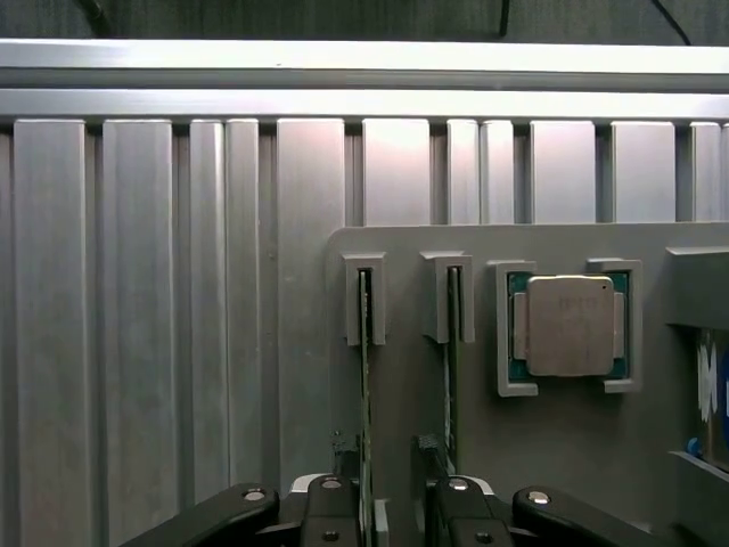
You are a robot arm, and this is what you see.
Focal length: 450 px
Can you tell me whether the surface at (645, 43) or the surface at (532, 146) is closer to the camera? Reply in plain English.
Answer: Checking the surface at (645, 43) against the surface at (532, 146), the one with less depth is the surface at (532, 146).
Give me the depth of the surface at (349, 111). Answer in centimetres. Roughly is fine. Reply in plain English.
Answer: From where the picture was taken, the surface at (349, 111) is about 21 centimeters away.
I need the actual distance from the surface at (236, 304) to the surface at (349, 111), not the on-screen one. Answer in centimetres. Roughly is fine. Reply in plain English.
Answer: As the crow flies, the surface at (236, 304) to the surface at (349, 111) is 10 centimeters.
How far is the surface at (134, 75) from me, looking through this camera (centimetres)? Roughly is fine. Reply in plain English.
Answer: In this image, the depth of the surface at (134, 75) is roughly 20 centimeters.
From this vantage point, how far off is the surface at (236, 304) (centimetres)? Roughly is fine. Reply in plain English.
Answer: Measured from the camera, the surface at (236, 304) is 21 centimeters away.
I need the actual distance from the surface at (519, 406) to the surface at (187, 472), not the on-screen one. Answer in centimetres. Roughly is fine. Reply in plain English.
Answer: The surface at (519, 406) and the surface at (187, 472) sit about 16 centimeters from each other.
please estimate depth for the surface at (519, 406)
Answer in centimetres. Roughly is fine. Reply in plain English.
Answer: From the viewpoint of this photo, the surface at (519, 406) is 20 centimeters away.
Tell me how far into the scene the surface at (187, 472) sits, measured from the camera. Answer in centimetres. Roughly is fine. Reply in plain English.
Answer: The surface at (187, 472) has a depth from the camera of 21 centimeters.
